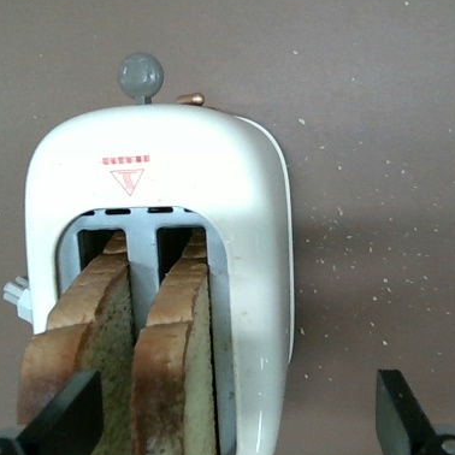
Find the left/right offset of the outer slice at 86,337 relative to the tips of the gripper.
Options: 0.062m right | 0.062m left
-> 0.062m left
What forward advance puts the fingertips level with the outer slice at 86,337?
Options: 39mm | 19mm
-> 19mm
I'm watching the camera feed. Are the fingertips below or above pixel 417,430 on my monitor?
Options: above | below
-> above
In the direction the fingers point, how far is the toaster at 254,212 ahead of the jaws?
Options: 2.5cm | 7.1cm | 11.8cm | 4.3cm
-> 7.1cm
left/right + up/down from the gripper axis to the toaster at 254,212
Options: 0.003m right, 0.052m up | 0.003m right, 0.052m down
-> 0.003m right, 0.052m up
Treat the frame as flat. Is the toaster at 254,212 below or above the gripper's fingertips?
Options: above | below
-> above
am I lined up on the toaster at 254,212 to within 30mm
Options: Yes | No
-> No
